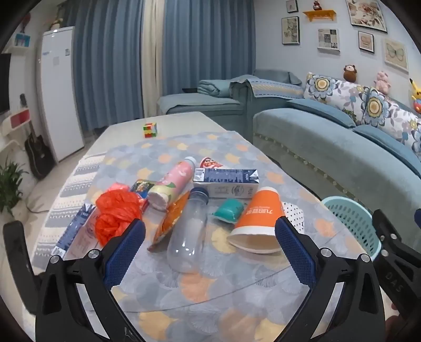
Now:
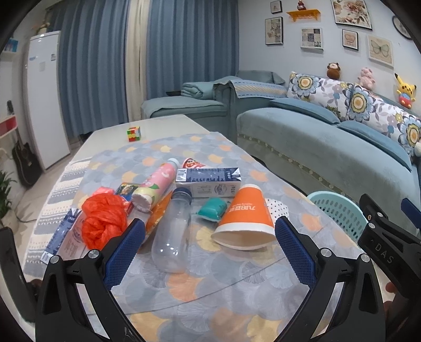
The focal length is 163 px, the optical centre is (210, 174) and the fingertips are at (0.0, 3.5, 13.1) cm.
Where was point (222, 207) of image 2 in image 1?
[239, 209]
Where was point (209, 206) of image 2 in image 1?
[226, 207]
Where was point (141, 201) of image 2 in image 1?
[157, 200]
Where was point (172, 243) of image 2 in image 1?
[187, 243]
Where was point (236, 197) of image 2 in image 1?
[253, 199]
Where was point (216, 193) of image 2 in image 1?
[233, 194]
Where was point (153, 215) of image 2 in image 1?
[169, 215]
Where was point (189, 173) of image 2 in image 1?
[206, 173]
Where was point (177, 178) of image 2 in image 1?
[195, 178]
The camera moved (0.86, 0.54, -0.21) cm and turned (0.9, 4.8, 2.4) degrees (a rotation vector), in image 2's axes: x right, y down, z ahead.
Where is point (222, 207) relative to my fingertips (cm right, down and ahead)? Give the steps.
In image 1: (239, 209)
Lens distortion: small
Without the rotation = (239, 209) rotated by (-0.9, -4.8, -2.4) degrees = (227, 210)
Parallax in x = 227 - 222 = 5 px, too small to triangulate
Estimated depth ≈ 28.9 cm
Right of the camera ≈ 2.0 cm
Down from the camera ≈ 6.0 cm
Offset = (right, down, depth) - fingertips = (2.0, 6.0, 28.9) - (0.0, 3.5, 13.1) = (2.0, 2.5, 15.8) cm
Between the fingers? no
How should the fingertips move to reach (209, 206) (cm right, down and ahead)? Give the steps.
In image 1: (226, 207)
Lens distortion: small
Without the rotation = (226, 207) rotated by (-0.9, -4.8, -2.4) degrees = (214, 209)
Parallax in x = 214 - 209 = 5 px, too small to triangulate
Estimated depth ≈ 29.1 cm
Right of the camera = (x - centre x) · depth / focal length = (209 - 210) · 29.1 / 163 = -0.2 cm
Down from the camera = (y - centre y) · depth / focal length = (206 - 174) · 29.1 / 163 = 5.7 cm
Offset = (right, down, depth) - fingertips = (-0.2, 5.7, 29.1) - (0.0, 3.5, 13.1) = (-0.2, 2.2, 16.0) cm
Between the fingers? no
